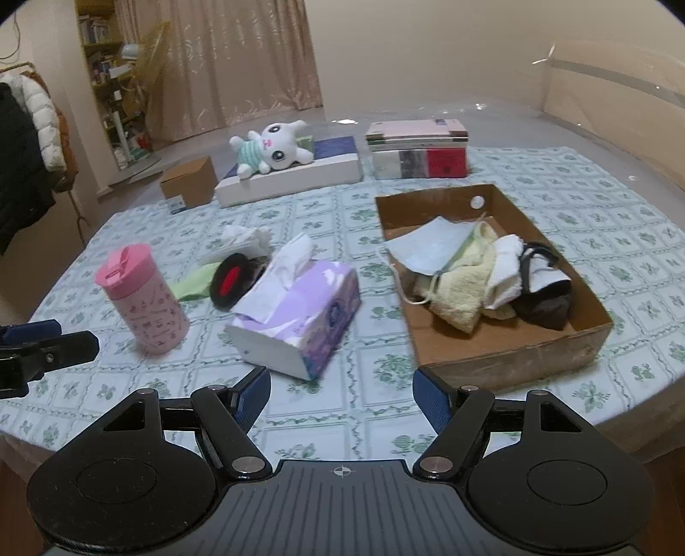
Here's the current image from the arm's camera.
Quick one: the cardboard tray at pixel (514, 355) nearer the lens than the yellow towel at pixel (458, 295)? Yes
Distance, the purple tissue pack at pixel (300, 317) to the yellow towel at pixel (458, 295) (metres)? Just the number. 0.167
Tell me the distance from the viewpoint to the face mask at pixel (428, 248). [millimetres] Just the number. 410
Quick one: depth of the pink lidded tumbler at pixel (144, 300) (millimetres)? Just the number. 357
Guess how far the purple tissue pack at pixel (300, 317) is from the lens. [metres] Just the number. 0.313
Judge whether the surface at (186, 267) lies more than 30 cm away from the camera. Yes
